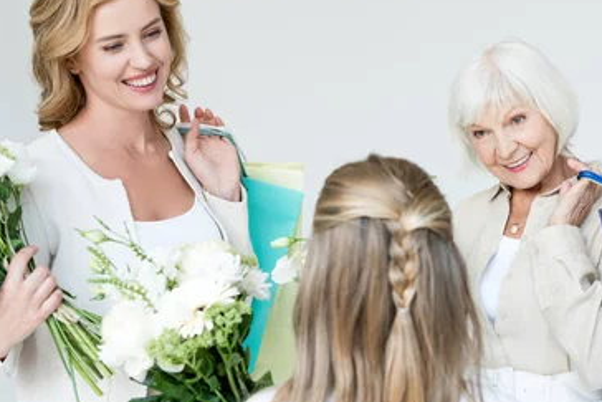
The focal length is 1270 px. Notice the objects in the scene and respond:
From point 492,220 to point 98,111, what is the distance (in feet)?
2.87

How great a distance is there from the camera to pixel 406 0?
5.72 metres

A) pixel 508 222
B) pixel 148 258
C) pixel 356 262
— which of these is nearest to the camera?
pixel 356 262

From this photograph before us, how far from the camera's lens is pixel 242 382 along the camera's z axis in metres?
2.19

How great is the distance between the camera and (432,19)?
5.70 m

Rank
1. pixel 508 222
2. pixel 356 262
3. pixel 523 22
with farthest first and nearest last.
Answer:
pixel 523 22, pixel 508 222, pixel 356 262

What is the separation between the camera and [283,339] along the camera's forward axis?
265cm

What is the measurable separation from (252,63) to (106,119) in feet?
10.4

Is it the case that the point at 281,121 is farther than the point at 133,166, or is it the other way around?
the point at 281,121

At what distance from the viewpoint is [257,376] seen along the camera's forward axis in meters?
2.59

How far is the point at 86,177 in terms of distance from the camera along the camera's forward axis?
2.47m

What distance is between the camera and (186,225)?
254cm

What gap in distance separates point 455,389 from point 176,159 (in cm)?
100

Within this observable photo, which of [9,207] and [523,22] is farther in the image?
[523,22]

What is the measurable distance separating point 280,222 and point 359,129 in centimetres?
299

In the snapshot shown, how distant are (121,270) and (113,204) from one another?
183 millimetres

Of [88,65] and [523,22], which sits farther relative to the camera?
[523,22]

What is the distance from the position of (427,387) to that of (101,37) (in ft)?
3.44

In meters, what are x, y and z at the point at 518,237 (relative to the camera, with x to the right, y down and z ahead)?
(0.47, 0.08, 2.71)

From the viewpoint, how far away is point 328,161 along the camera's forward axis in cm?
571

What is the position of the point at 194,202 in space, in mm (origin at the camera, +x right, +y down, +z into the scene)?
(-218, 3, 2611)

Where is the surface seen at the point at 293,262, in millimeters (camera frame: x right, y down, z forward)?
(-13, 108, 2236)

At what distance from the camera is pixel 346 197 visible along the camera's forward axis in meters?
1.82
